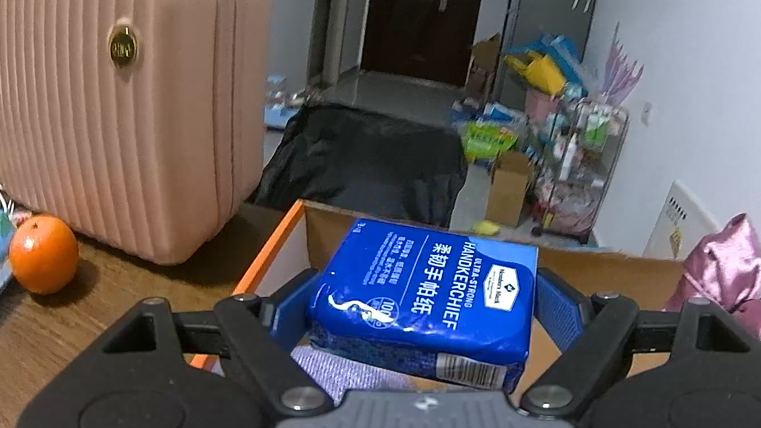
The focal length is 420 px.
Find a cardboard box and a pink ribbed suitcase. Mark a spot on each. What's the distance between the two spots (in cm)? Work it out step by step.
Cardboard box: at (513, 170), depth: about 195.4 cm
Pink ribbed suitcase: at (121, 58), depth: about 20.7 cm
Gap across the image: about 59.5 cm
Depth gap = 195.4 - 20.7 = 174.7 cm
Total distance = sqrt(gap across the image^2 + depth gap^2) = sqrt(59.5^2 + 174.7^2) = 184.6 cm
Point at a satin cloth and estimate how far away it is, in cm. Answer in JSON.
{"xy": [726, 267], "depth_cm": 16.5}
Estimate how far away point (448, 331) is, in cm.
11.6
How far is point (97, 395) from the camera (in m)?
0.04
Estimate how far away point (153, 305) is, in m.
0.08
